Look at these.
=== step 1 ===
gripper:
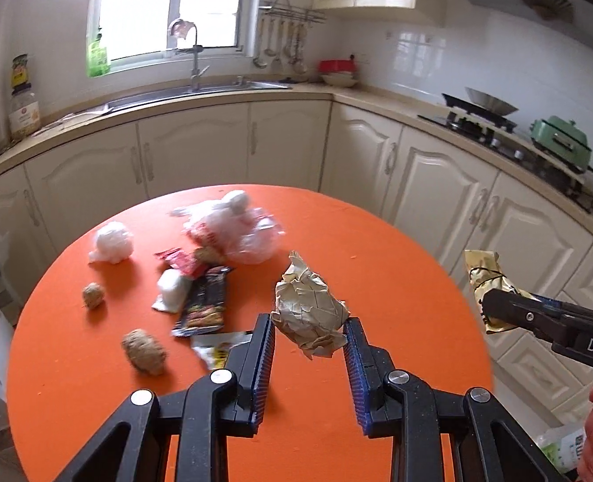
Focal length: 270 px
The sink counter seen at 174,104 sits 0.805 metres from the camera.
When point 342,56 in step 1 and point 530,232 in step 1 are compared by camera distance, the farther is point 342,56 in step 1.
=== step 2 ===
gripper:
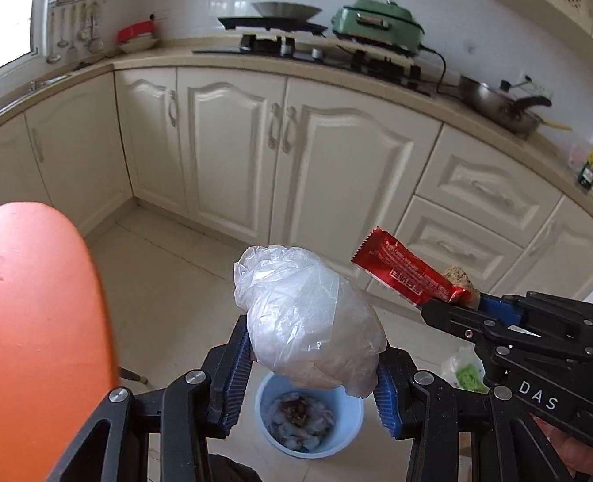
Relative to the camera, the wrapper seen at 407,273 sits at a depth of 0.149 metres.
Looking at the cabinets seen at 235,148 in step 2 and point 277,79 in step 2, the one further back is the cabinets seen at 235,148 in step 2.
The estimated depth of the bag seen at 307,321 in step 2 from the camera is 0.087 metres.
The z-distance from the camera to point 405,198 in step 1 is 1.098 metres.
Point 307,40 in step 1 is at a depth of 1.482 metres.
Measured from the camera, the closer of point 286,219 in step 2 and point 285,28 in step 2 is point 285,28 in step 2.
